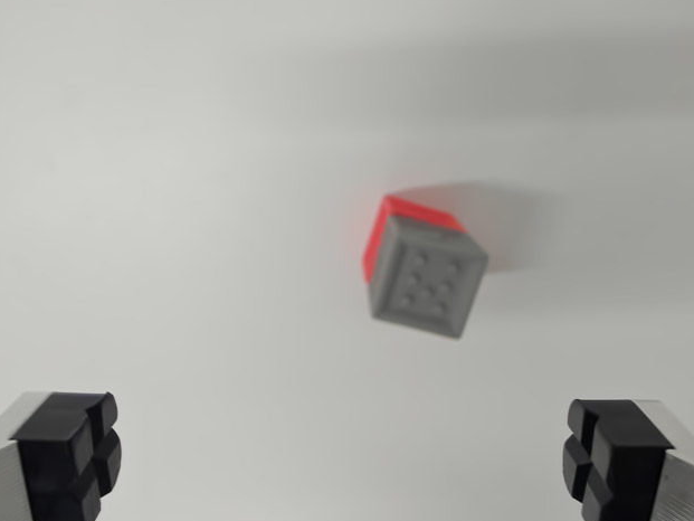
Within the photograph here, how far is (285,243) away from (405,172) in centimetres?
10.3

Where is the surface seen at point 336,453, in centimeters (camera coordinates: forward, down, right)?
(47.1, 16.0, -0.8)

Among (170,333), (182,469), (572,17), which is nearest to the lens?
(572,17)

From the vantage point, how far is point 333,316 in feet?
1.45

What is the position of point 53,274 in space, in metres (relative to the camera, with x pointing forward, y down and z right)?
(0.428, 0.010, -0.219)

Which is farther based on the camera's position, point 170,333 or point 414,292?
point 170,333

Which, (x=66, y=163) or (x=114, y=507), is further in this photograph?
(x=114, y=507)

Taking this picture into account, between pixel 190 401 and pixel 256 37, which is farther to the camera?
pixel 190 401

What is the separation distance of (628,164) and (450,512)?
318mm

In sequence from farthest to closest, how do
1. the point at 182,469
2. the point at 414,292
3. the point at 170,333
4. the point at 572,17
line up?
the point at 182,469 > the point at 170,333 > the point at 572,17 > the point at 414,292

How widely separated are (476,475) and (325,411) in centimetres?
14.1

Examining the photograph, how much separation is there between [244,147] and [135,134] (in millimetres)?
76

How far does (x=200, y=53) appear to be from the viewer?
390 millimetres

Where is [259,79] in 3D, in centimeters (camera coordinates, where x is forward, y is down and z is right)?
(39.5, -12.5, -6.0)

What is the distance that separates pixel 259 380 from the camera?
0.45m

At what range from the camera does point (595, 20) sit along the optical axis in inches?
15.31

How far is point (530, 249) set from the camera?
430 mm

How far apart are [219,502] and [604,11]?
1.570ft

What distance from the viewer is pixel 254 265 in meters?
0.43

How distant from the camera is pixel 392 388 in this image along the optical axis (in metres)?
0.46

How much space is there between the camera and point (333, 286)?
43.4cm

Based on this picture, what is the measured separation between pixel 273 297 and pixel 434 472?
203 millimetres

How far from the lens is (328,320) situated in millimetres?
441
